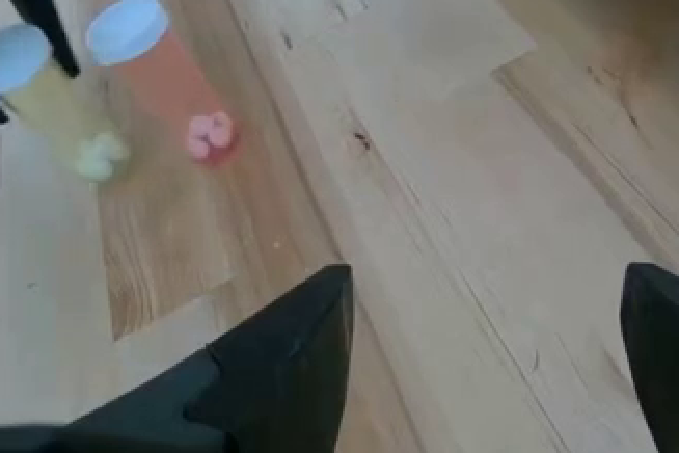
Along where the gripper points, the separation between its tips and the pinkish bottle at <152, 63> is 0.129 m.
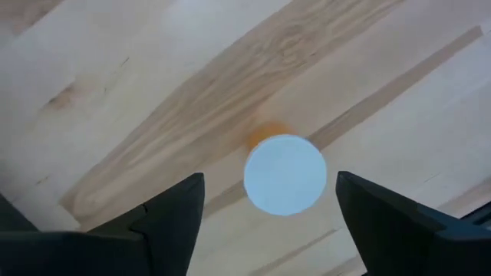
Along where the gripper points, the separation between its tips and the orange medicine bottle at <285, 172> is 0.020 m.
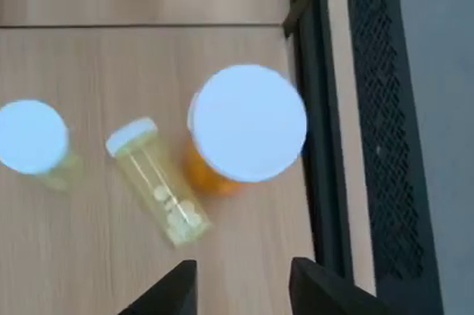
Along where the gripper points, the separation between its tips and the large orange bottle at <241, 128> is 0.050 m.
